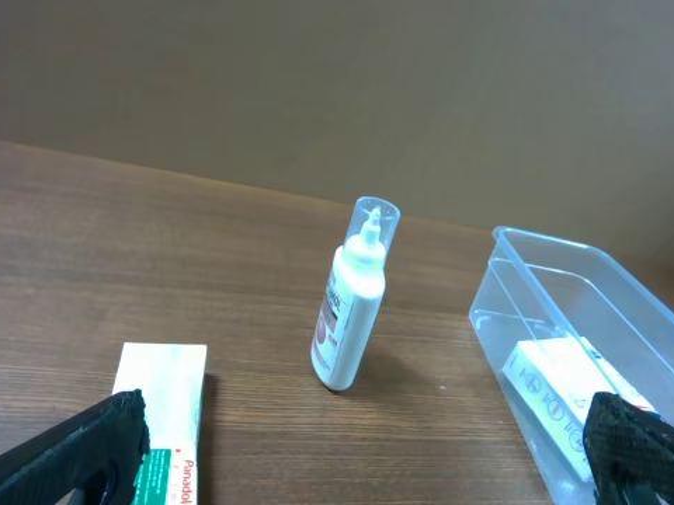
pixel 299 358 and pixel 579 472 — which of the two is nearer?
pixel 579 472

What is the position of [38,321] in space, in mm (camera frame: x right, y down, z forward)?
(-205, 48, 327)

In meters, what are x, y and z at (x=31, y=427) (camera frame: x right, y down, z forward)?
(-0.168, 0.096, 0.261)

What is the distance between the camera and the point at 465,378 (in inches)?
14.85

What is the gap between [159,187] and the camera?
54.1 centimetres

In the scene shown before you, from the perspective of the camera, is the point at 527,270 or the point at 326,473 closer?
the point at 326,473

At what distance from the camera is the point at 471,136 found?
0.59 m

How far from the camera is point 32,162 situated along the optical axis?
52.0 cm

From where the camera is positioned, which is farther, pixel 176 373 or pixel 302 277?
pixel 302 277

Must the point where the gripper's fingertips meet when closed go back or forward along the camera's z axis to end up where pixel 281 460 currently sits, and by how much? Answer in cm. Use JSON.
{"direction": "forward", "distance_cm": 18.1}

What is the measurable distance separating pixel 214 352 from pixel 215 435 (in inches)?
2.80

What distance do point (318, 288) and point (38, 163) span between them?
345 mm

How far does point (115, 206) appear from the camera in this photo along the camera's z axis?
1.580 feet

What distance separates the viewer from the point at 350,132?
0.57 meters

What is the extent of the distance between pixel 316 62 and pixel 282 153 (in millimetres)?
118

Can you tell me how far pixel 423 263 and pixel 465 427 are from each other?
0.24 meters

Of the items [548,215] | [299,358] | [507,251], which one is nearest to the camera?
[299,358]

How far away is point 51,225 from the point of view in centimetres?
42.7

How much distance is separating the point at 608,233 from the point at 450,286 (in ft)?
1.19

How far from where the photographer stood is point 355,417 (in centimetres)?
31.7

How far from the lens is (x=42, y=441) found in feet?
0.24

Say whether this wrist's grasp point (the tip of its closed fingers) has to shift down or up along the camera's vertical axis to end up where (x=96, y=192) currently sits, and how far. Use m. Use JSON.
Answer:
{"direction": "up", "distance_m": 0.096}

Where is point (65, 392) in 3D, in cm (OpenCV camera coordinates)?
(-16.3, 8.4, 28.5)

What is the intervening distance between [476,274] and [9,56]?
56.5cm

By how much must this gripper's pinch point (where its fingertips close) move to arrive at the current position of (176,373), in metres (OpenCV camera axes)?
(-0.101, 0.039, 0.183)

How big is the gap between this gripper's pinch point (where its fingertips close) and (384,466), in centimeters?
21.9

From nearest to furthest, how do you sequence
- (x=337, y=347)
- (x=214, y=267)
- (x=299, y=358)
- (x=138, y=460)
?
(x=138, y=460) → (x=337, y=347) → (x=299, y=358) → (x=214, y=267)
